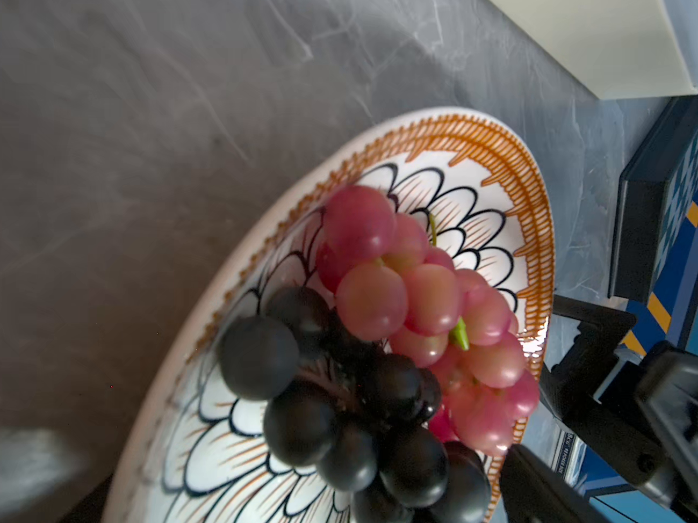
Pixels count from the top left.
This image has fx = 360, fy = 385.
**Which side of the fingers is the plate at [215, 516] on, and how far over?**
left by 3.1 cm

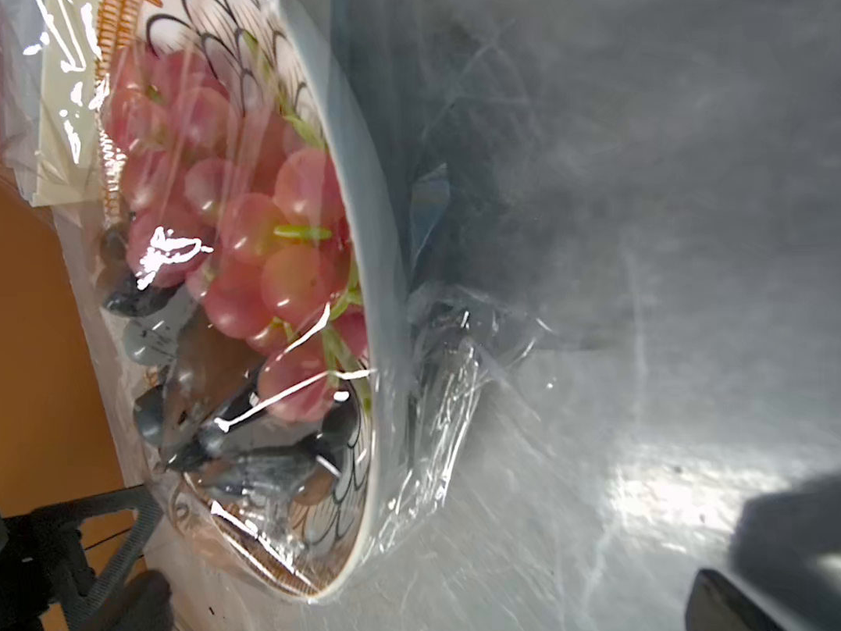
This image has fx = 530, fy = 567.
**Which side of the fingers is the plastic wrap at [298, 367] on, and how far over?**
left by 3.2 cm

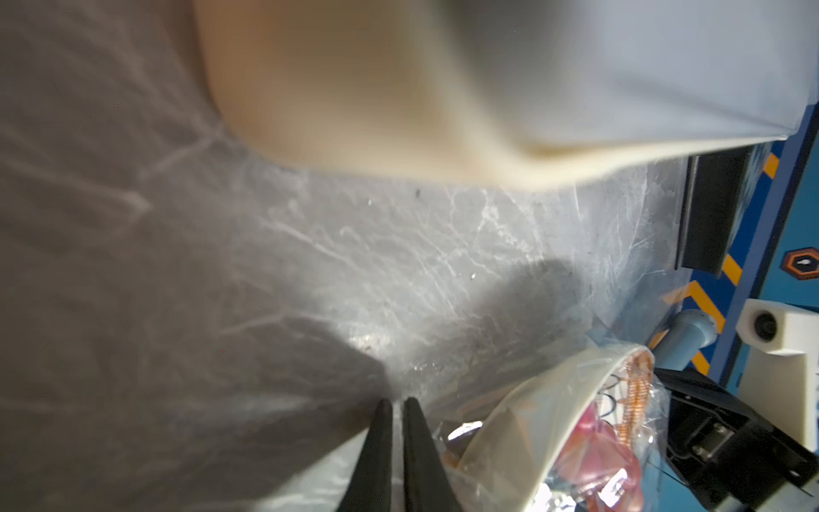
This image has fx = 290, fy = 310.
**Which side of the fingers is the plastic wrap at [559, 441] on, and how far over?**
right by 5.1 cm

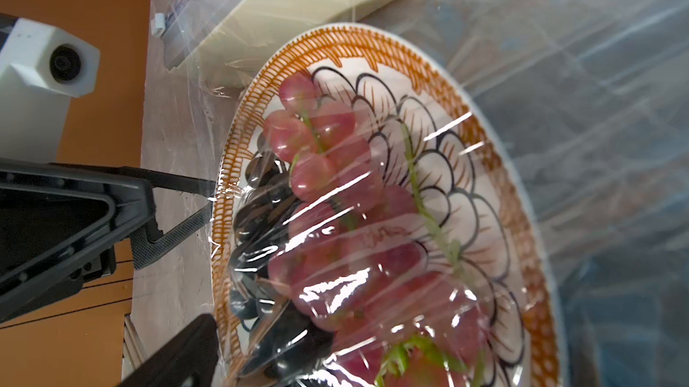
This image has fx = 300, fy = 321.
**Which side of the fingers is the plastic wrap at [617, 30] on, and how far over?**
right by 7.6 cm

